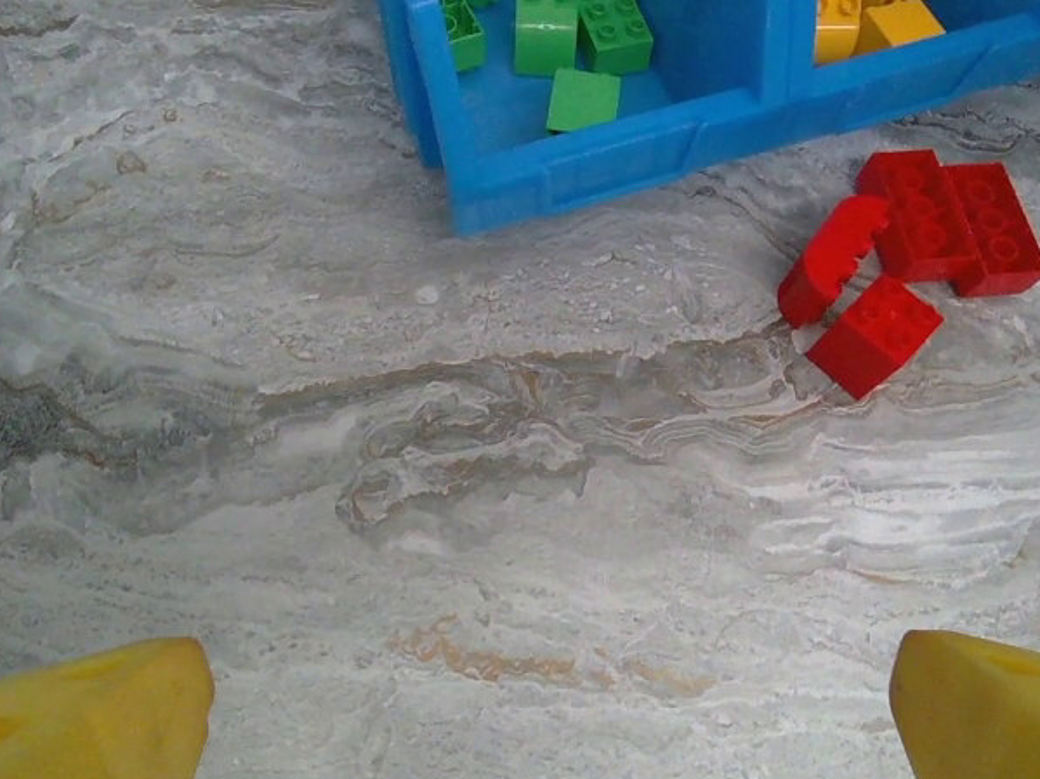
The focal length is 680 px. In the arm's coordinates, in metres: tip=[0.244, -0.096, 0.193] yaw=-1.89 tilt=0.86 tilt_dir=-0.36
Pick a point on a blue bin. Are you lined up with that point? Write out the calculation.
Blue bin: pixel (731, 87)
Spot straight below the gripper: (524, 697)
Gap right in the picture ≈ 0.093 m
Gap up in the picture ≈ 0.260 m
Picture right, in the arm's axes = (cos(yaw), sin(yaw)) = (cos(-1.89), sin(-1.89)) = (-0.314, -0.949)
Picture up, in the arm's axes = (-sin(yaw), cos(yaw)) = (0.949, -0.314)
Move = gap right × picture right + gap up × picture up = 0.093 × (-0.314, -0.949) + 0.260 × (0.949, -0.314) = (0.218, -0.170) m
New position = tip + move = (0.244, -0.096) + (0.218, -0.170) = (0.462, -0.266) m
Length of the move = √(0.218² + (-0.170)²) = 0.276 m
Lined up (within 0.02 m)? 0.276 ≥ 0.02, so no
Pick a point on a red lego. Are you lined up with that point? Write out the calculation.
Red lego: pixel (816, 278)
Spot straight below the gripper: (524, 697)
Gap right in the picture ≈ 0.124 m
Gap up in the picture ≈ 0.166 m
Picture right, in the arm's axes = (cos(yaw), sin(yaw)) = (cos(-1.89), sin(-1.89)) = (-0.314, -0.949)
Picture up, in the arm's axes = (-sin(yaw), cos(yaw)) = (0.949, -0.314)
Move = gap right × picture right + gap up × picture up = 0.124 × (-0.314, -0.949) + 0.166 × (0.949, -0.314) = (0.119, -0.170) m
New position = tip + move = (0.244, -0.096) + (0.119, -0.170) = (0.363, -0.266) m
Length of the move = √(0.119² + (-0.170)²) = 0.208 m
Lined up (within 0.02 m)? 0.208 ≥ 0.02, so no
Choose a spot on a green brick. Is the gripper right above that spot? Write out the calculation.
Green brick: pixel (617, 39)
Spot straight below the gripper: (524, 697)
Gap right in the picture ≈ 0.044 m
Gap up in the picture ≈ 0.313 m
Picture right, in the arm's axes = (cos(yaw), sin(yaw)) = (cos(-1.89), sin(-1.89)) = (-0.314, -0.949)
Picture up, in the arm's axes = (-sin(yaw), cos(yaw)) = (0.949, -0.314)
Move = gap right × picture right + gap up × picture up = 0.044 × (-0.314, -0.949) + 0.313 × (0.949, -0.314) = (0.283, -0.140) m
New position = tip + move = (0.244, -0.096) + (0.283, -0.140) = (0.527, -0.236) m
Length of the move = √(0.283² + (-0.140)²) = 0.316 m
Lined up (within 0.02 m)? 0.316 ≥ 0.02, so no
